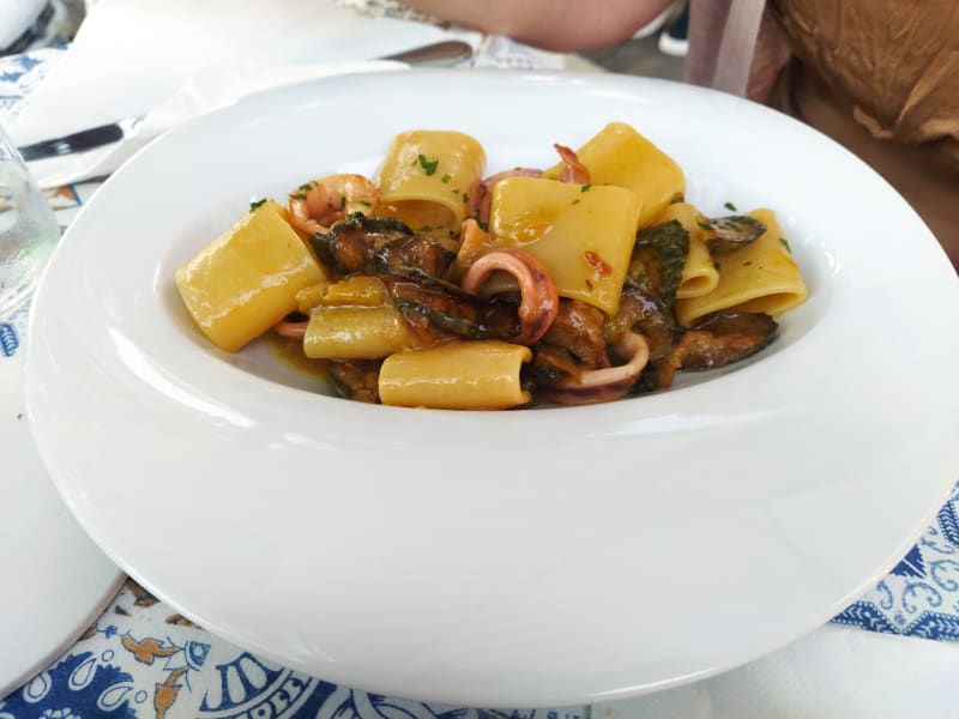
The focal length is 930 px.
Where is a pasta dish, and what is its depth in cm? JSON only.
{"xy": [498, 276], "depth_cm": 25.7}
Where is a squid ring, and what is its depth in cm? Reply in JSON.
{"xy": [607, 375], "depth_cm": 25.5}
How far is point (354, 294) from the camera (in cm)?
26.4
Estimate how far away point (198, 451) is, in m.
0.212
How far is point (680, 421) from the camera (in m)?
0.222
